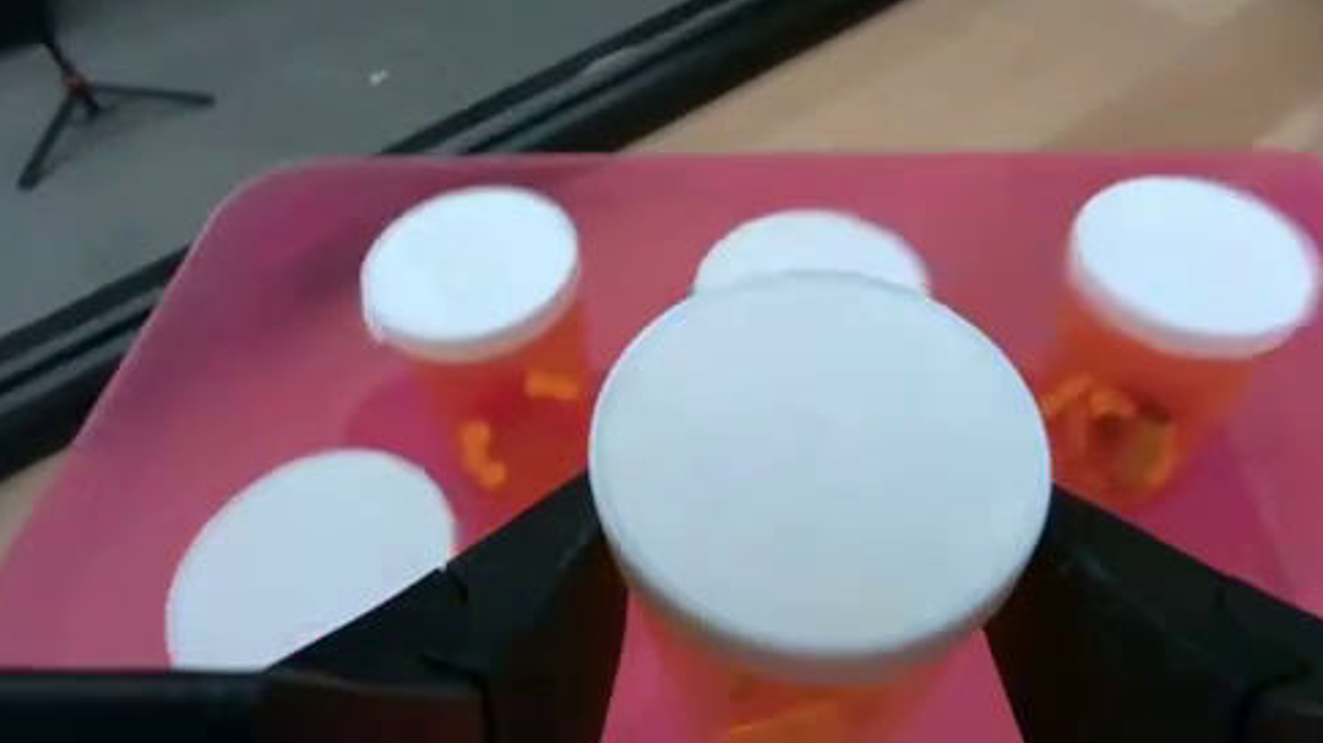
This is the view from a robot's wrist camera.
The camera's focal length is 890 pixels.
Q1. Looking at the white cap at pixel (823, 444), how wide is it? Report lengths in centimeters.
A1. The physical width of the white cap at pixel (823, 444) comes out to 4.3 centimetres.

